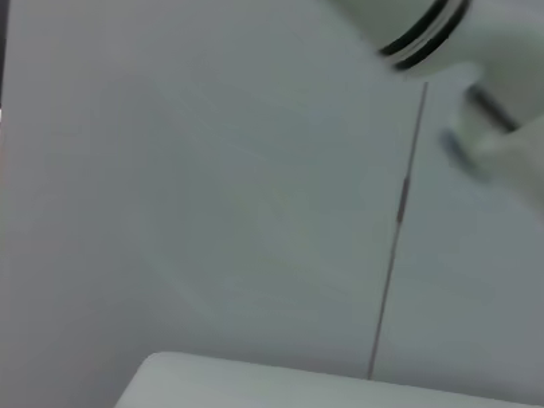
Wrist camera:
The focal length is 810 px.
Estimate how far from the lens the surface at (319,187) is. 80.2 cm.
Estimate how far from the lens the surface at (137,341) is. 83.6 cm.
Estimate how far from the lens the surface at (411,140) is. 79.4 cm.
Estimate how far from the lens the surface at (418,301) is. 81.6 cm.
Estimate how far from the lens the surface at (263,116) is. 79.5 cm.
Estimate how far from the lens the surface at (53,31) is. 78.9 cm.
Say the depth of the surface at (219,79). 79.1 cm.
